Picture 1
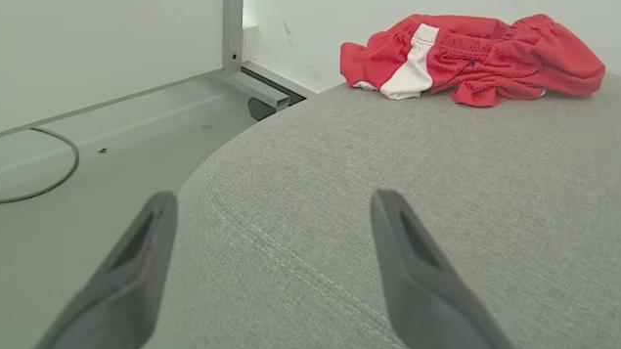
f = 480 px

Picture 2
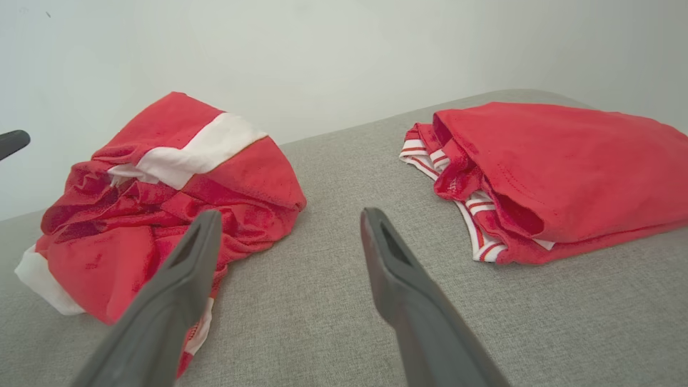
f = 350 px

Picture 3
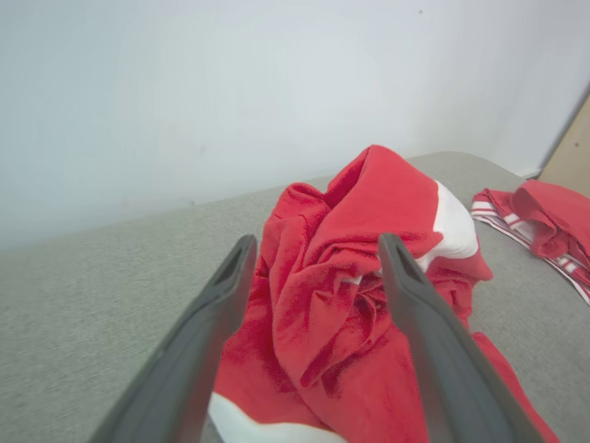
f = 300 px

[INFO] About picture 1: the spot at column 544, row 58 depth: 433 mm
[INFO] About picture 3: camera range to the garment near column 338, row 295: 145 mm
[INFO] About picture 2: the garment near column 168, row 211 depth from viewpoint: 249 mm
